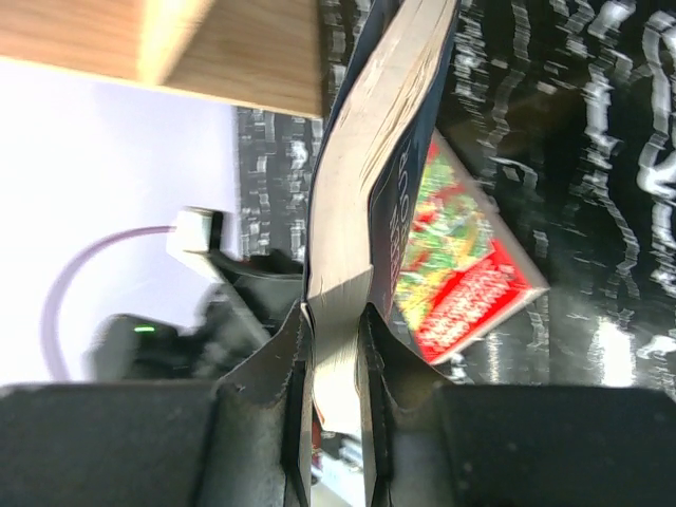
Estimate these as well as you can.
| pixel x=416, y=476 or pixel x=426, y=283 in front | Pixel x=416, y=476 |
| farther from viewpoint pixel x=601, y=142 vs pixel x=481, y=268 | Pixel x=481, y=268 |
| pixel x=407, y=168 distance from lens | 13.9 centimeters |
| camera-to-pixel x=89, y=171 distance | 71.1 centimeters |
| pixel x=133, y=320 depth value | 33.0 centimeters |
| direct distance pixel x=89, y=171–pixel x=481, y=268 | 68.7 centimeters |
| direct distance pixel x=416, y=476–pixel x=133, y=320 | 33.3 centimeters |
